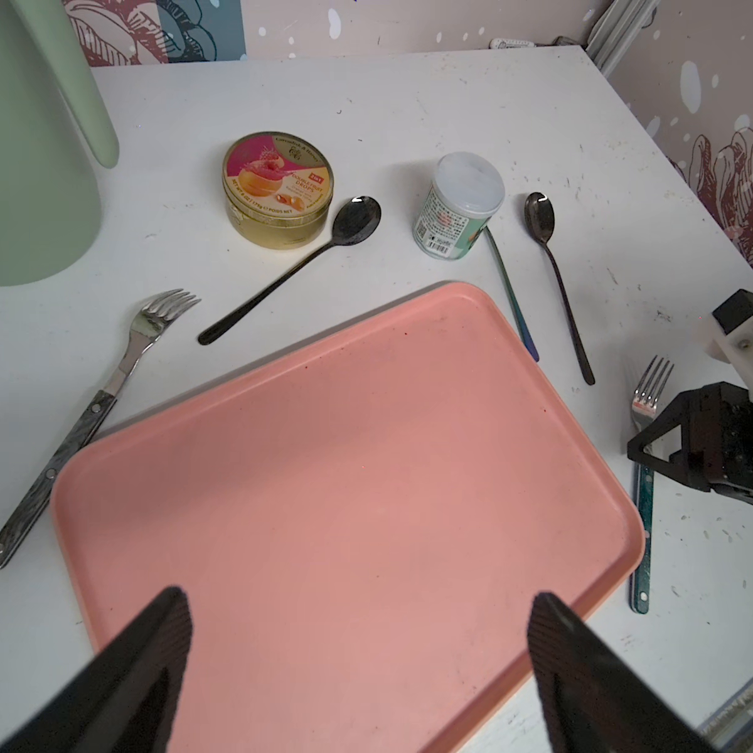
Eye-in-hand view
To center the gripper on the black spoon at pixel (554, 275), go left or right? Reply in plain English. The side of the gripper that the black spoon at pixel (554, 275) is on is the right.
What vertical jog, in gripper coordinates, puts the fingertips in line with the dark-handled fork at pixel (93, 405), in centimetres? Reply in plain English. The up/down offset of the dark-handled fork at pixel (93, 405) from the tool axis, in the end effector's frame, is 6.5 centimetres down.
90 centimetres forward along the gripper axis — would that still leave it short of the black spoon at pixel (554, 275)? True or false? false
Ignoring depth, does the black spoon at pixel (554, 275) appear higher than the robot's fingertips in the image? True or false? True.
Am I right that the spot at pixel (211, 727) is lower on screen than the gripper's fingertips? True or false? True.
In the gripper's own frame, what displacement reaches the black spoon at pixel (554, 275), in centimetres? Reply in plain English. The fingertips will meet the black spoon at pixel (554, 275) after a gripper-frame move of 20.7 centimetres to the right, 3.4 centimetres down and 38.6 centimetres forward.
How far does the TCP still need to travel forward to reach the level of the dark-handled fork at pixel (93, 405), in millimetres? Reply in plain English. Depth-wise, along the approach, the dark-handled fork at pixel (93, 405) lies in front of the fingers by 187 millimetres.
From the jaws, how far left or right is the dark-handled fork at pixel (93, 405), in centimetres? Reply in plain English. The TCP must translate sideways to align with the dark-handled fork at pixel (93, 405), by 18.5 centimetres to the left.
